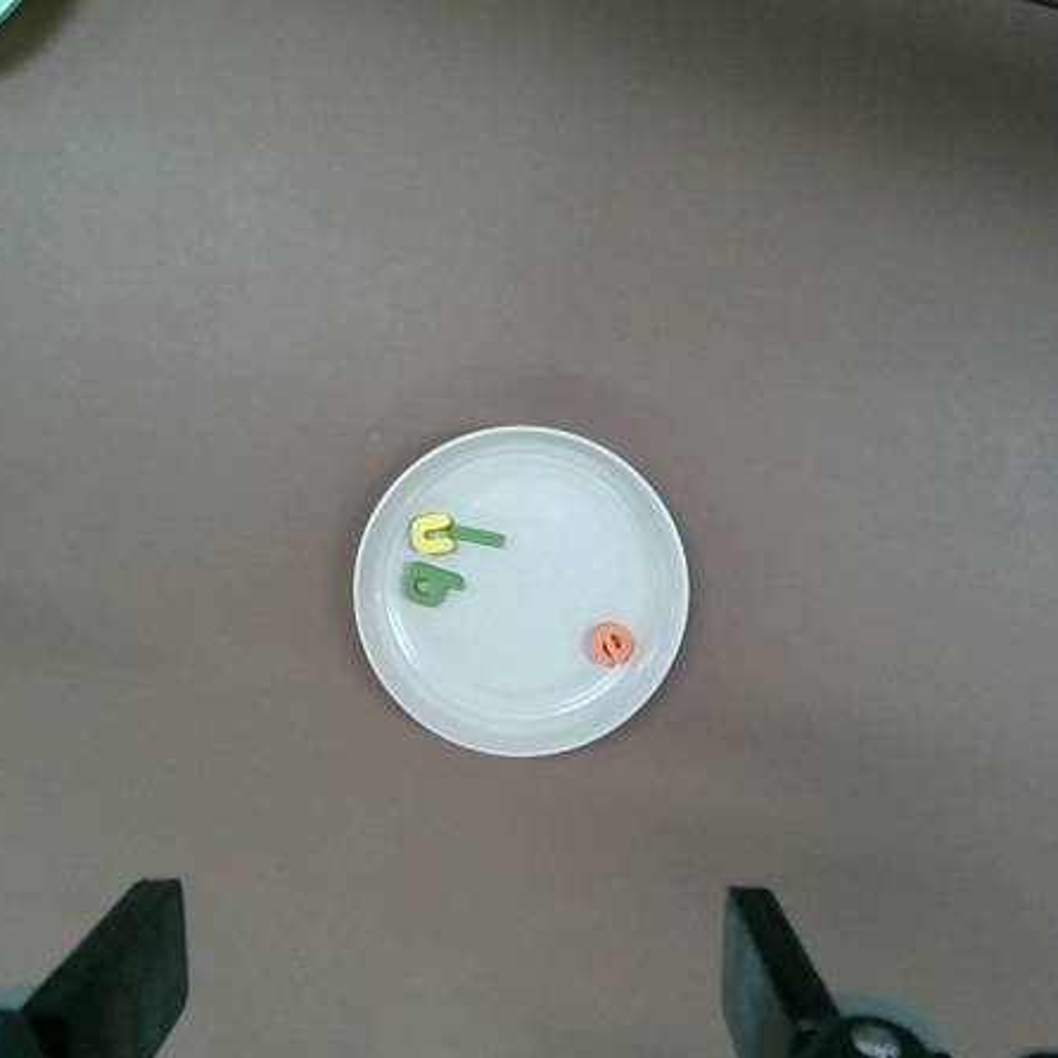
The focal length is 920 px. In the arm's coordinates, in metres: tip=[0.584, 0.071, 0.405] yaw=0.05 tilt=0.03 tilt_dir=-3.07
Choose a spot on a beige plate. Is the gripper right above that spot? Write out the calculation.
Beige plate: pixel (542, 689)
Where the gripper would land: (516, 594)
Offset right in the image ≈ 0.015 m
Offset up in the image ≈ -0.060 m
Image right, in the arm's axes = (cos(yaw), sin(yaw)) = (cos(0.05), sin(0.05)) = (0.999, 0.050)
Image up, in the arm's axes = (-sin(yaw), cos(yaw)) = (-0.050, 0.999)
Move = offset right × image right + offset up × image up = 0.015 × (0.999, 0.050) + (-0.060) × (-0.050, 0.999) = (0.018, -0.059) m
Goal = tip + move = (0.584, 0.071) + (0.018, -0.059) = (0.602, 0.012) m
Distance to move = √(0.018² + (-0.059)²) = 0.062 m
Lined up (within 0.02 m)? 0.062 ≥ 0.02, so no
